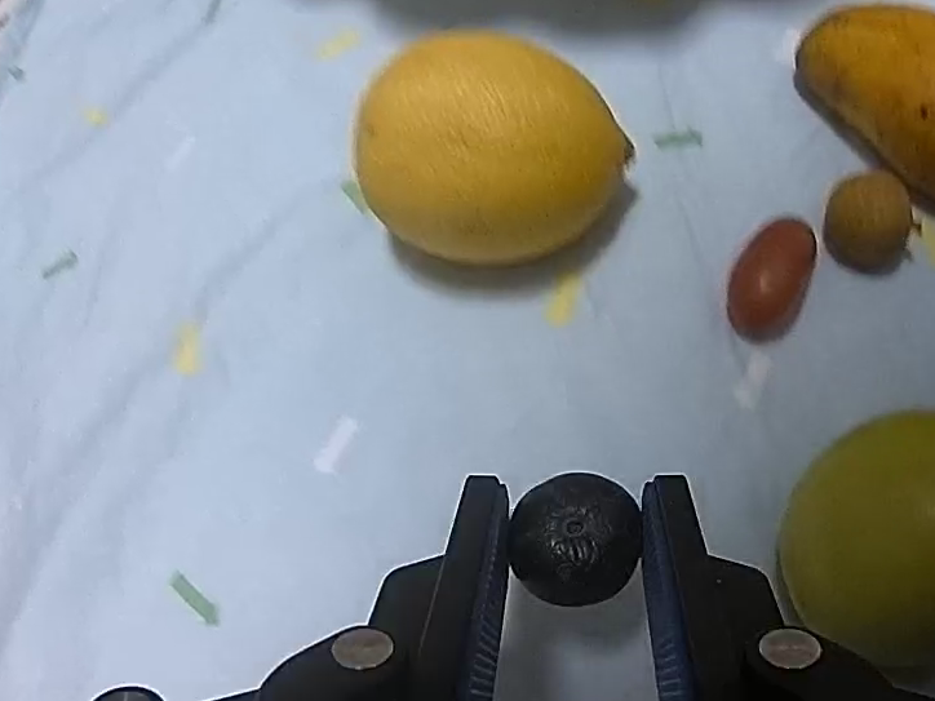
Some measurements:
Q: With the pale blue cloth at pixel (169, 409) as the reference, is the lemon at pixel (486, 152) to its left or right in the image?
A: right
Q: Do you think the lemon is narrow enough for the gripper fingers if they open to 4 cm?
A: Nope
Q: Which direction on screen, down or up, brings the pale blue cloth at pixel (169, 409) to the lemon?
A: up
